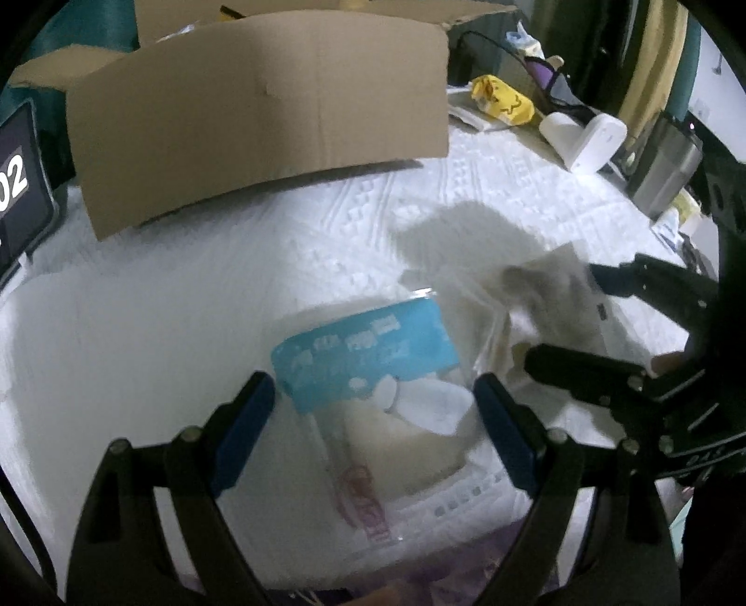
With respect to the cardboard box at (218, 108), the blue label is positioned to the right in the frame.
the on-screen vertical direction for getting the cardboard box at (218, 108) to the blue label is down
